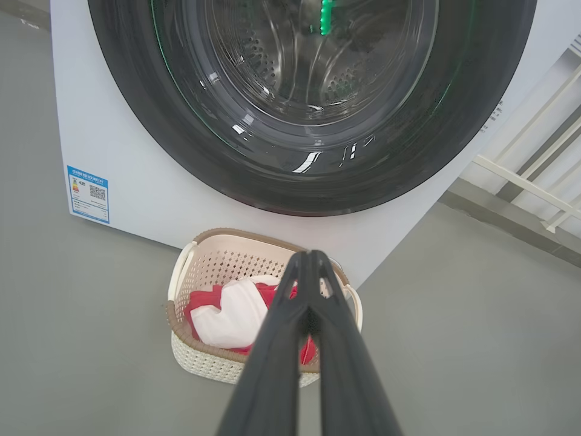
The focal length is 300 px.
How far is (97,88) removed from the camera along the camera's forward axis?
1.282ft

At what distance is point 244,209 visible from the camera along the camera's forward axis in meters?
0.498

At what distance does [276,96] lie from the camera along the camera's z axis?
1.383 feet

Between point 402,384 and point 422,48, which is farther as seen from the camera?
point 402,384

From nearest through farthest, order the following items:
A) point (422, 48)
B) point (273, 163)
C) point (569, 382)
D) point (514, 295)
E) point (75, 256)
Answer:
point (422, 48) < point (273, 163) < point (75, 256) < point (569, 382) < point (514, 295)

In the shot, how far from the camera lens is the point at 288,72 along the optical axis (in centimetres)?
40.4

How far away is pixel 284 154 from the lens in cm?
41.5

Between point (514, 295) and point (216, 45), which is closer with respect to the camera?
point (216, 45)

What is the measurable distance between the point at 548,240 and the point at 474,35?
1.424 meters

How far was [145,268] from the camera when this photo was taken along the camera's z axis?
0.546 m

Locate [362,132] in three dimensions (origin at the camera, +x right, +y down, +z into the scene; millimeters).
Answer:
(103, -120, 407)

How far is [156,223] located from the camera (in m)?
0.538

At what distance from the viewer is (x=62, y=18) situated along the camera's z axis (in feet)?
1.126

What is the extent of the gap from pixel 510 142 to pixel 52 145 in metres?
1.632

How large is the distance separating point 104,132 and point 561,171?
1738 mm

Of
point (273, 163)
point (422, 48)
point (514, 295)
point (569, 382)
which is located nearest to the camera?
point (422, 48)

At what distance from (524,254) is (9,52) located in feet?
6.404

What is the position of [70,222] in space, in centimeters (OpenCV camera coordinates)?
(-40.5, 0.9, 55.5)

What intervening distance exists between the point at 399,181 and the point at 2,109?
2.947 ft

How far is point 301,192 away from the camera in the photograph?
1.397 ft

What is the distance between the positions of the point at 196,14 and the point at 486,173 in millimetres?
1482

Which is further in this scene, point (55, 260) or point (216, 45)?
point (55, 260)

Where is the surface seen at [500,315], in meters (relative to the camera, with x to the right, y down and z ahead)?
(0.629, 0.294, 0.834)
